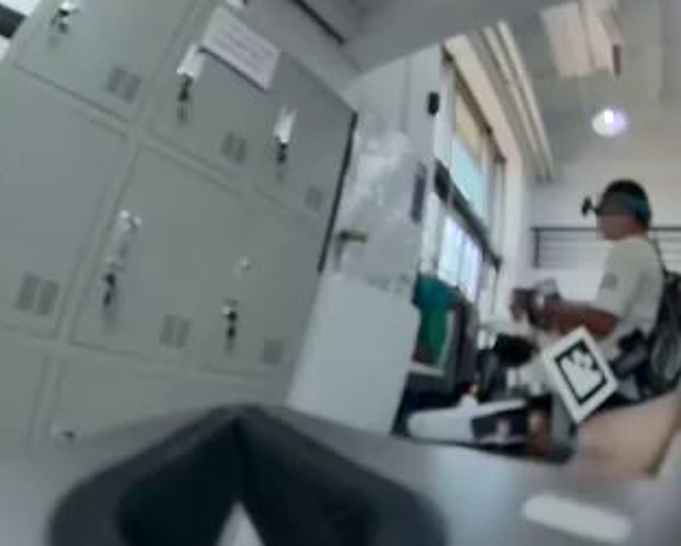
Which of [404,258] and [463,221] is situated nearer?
[404,258]

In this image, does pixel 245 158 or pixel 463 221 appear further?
pixel 463 221

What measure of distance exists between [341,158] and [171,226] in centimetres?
61.5

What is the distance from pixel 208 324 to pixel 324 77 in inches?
60.18

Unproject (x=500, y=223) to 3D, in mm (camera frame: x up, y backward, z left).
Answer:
(840, -6070, -2943)

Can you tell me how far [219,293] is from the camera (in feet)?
2.336

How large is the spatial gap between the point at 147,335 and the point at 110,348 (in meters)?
0.081

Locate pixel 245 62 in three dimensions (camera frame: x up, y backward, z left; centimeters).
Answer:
(53.6, -71.2, 21.1)

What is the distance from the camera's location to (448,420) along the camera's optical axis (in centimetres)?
26.9

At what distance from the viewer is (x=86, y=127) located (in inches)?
17.48

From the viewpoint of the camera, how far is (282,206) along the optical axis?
846mm

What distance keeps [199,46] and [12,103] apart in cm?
44.1

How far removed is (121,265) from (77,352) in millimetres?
190

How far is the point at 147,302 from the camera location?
22.68 inches

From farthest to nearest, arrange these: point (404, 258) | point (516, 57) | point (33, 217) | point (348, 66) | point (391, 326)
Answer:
point (516, 57) > point (348, 66) > point (404, 258) > point (391, 326) > point (33, 217)

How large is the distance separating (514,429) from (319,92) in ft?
3.190

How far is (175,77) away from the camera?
0.577 m

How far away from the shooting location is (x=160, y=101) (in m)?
0.555

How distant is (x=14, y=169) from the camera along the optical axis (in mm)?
352

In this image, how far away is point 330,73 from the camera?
65.95 inches

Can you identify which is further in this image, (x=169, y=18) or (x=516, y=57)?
(x=516, y=57)

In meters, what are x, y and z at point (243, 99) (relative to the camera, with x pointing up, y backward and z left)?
(0.432, -0.722, 0.220)

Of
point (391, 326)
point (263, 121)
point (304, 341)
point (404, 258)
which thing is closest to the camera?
point (263, 121)
